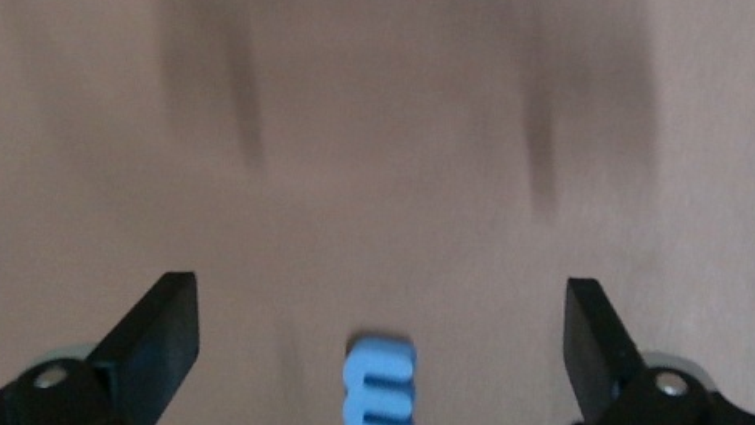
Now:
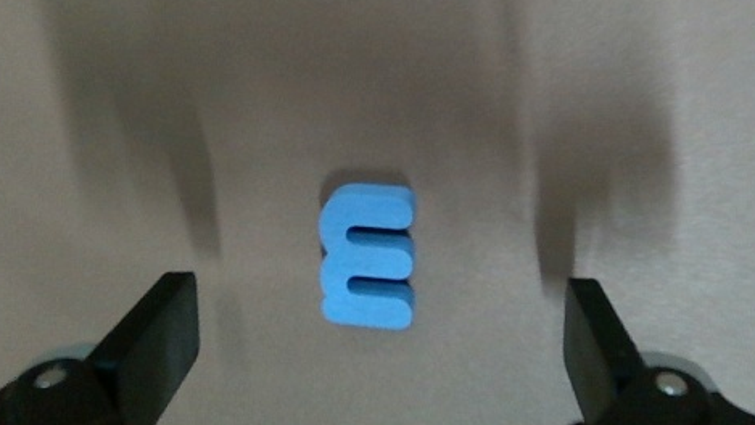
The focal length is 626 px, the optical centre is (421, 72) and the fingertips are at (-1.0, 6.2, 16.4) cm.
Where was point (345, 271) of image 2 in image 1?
[361, 409]
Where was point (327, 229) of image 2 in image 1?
[349, 377]
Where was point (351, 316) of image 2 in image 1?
out of view
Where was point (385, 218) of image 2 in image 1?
[392, 372]
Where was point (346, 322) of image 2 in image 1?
out of view
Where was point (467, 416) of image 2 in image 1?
out of view
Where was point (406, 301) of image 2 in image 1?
out of view
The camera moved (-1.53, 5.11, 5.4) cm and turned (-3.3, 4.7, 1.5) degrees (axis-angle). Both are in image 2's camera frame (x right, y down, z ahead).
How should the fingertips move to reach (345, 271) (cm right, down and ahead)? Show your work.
Same point in image 1: (361, 409)
Lens distortion: small
Without the rotation = (361, 409) rotated by (3.3, -4.7, -1.5) degrees = (319, 369)
Parallax in y = 369 − 271 = 98 px
Pixels from centre = 369 − 72 = 297 px
Depth = (focal length × move down − pixels from centre × move ahead) / parallax = (626 × 5.11 − 297 × 5.4) / 98 = (3198.86 − 1603.8) / 98 = 1595.06 / 98 = 16.3 cm
Right of the camera = (x − centre x) × depth / focal length = (345 − 421) × 16.3 / 626 = -2.0 cm
Down from the camera = (y − centre y) × depth / focal length = (271 − 72) × 16.3 / 626 = 5.2 cm
Offset = (right, down, depth) − fingertips = (-2.0, 5.2, 16.3) − (-1.0, 6.2, 16.4) = (-1.0, -1.0, -0.1) cm
Would closing now pinch that exact spot? maybe
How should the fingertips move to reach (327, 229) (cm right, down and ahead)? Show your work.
Same point in image 1: (349, 377)
Lens distortion: small
Without the rotation = (349, 377) rotated by (3.3, -4.7, -1.5) degrees = (306, 339)
Parallax in y = 339 − 229 = 110 px
Pixels from centre = 339 − 72 = 267 px
Depth = (focal length × move down − pixels from centre × move ahead) / parallax = (626 × 5.11 − 267 × 5.4) / 110 = (3198.86 − 1441.8) / 110 = 1757.06 / 110 = 16.0 cm
Right of the camera = (x − centre x) × depth / focal length = (327 − 421) × 16.0 / 626 = -2.4 cm
Down from the camera = (y − centre y) × depth / focal length = (229 − 72) × 16.0 / 626 = 4.0 cm
Offset = (right, down, depth) − fingertips = (-2.4, 4.0, 16.0) − (-1.0, 6.2, 16.4) = (-1.4, -2.2, -0.4) cm
Would closing now pinch that exact spot? no
